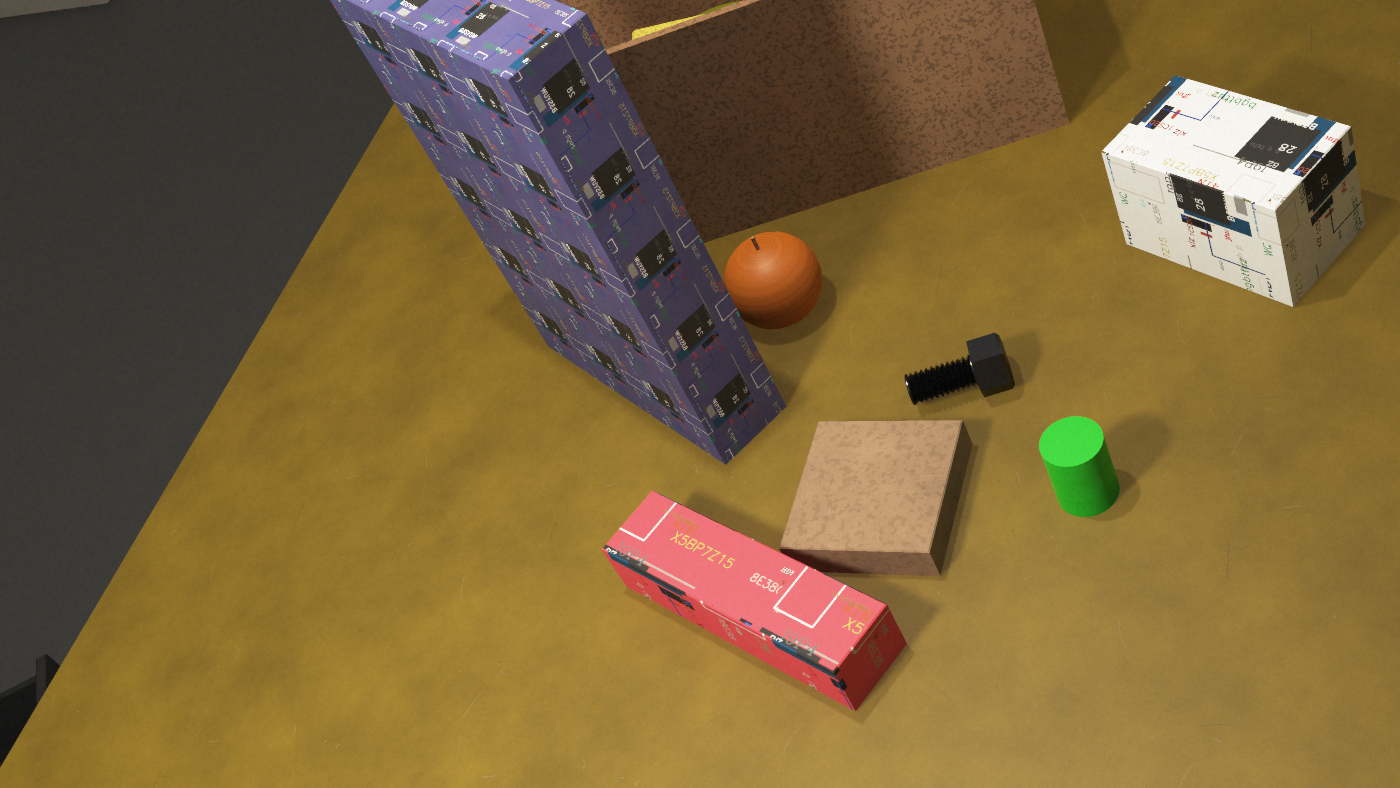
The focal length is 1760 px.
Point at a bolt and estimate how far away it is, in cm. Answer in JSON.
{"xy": [963, 373], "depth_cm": 102.5}
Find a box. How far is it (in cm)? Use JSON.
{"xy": [1236, 187], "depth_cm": 96.1}
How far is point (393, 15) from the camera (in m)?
0.946
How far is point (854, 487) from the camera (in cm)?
99.4
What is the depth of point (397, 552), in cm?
113.0
